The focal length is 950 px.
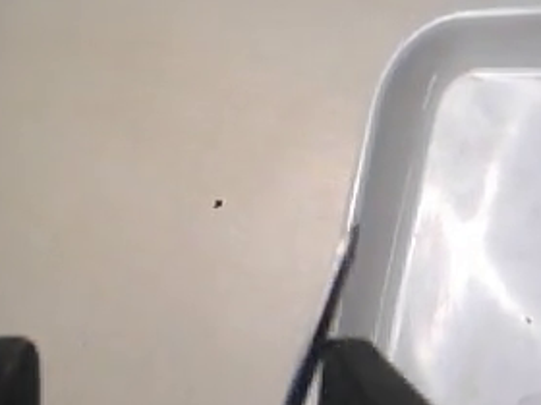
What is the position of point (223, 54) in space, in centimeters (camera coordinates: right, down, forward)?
(-1.8, -5.8, 36.8)

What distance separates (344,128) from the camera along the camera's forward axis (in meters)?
0.308

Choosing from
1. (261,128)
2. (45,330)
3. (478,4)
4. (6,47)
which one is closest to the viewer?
(478,4)

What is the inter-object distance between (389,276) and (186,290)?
0.105 meters

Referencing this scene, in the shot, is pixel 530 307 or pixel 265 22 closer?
pixel 530 307

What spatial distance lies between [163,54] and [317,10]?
9.6 cm

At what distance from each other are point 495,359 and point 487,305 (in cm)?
1.4

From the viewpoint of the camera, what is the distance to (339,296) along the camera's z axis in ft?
0.942

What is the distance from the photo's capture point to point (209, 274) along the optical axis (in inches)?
13.81

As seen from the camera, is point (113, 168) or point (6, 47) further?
point (6, 47)

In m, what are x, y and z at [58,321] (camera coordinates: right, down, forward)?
(-0.097, 0.055, 0.434)

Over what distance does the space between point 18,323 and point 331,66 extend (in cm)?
23.2

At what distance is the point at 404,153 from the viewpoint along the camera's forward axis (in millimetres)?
281

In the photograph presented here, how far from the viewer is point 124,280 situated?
39.6cm

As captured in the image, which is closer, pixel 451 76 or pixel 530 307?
pixel 530 307

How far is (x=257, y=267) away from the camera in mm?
330

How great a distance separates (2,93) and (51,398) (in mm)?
191

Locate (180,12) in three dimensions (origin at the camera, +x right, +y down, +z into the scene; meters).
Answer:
(-0.038, -0.081, 0.398)

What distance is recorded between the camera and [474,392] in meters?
0.252

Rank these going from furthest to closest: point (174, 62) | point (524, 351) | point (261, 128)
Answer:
point (174, 62) > point (261, 128) > point (524, 351)

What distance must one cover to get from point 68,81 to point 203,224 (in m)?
0.150

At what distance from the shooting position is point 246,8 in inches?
14.21

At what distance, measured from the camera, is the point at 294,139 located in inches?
12.84
